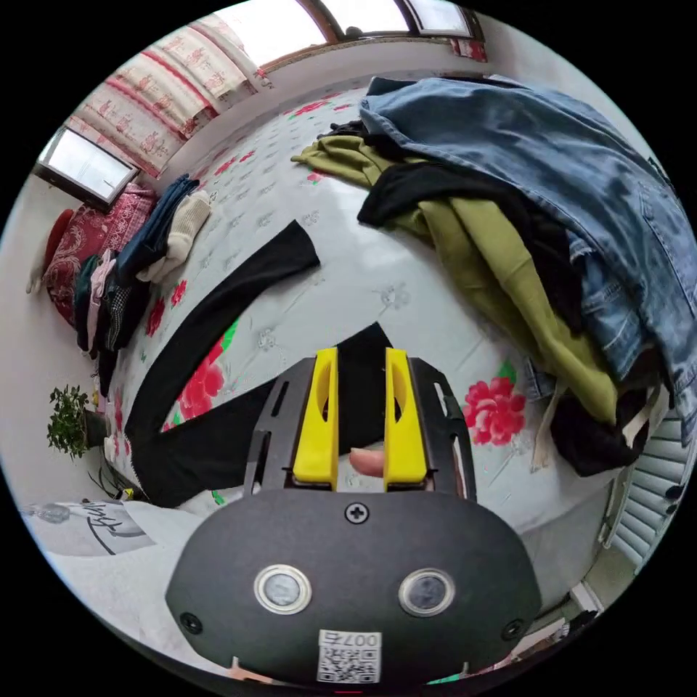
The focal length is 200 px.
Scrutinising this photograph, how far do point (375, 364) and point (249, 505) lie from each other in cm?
20.7

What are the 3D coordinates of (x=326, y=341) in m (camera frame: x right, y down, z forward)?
(-0.030, -0.017, 0.261)

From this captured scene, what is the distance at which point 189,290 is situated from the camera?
40.9cm

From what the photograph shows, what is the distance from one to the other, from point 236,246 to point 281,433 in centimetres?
46.7

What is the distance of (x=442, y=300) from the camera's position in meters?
0.230

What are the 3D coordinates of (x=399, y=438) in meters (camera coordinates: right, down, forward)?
(0.018, 0.030, 0.069)

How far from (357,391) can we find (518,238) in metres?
0.244

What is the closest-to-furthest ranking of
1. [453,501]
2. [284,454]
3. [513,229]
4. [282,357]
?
[453,501], [284,454], [513,229], [282,357]

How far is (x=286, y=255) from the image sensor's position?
31.4 centimetres

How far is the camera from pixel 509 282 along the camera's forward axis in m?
0.144

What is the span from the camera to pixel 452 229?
0.188m

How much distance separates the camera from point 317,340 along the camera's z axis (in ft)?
0.869

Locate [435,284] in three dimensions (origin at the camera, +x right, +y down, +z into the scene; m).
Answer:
(0.108, -0.089, 0.236)

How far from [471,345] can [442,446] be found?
0.617 ft

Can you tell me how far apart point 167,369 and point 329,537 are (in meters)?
0.536

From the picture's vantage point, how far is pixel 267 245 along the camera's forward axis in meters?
0.338

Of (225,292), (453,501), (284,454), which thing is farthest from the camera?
(225,292)

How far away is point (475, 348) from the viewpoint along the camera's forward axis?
0.691 ft

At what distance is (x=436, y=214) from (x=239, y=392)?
0.365m

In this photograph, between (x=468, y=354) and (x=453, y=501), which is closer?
(x=453, y=501)

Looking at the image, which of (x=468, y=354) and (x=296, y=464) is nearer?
(x=296, y=464)

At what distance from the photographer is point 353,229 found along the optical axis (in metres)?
0.287

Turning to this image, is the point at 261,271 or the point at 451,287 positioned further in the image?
the point at 261,271
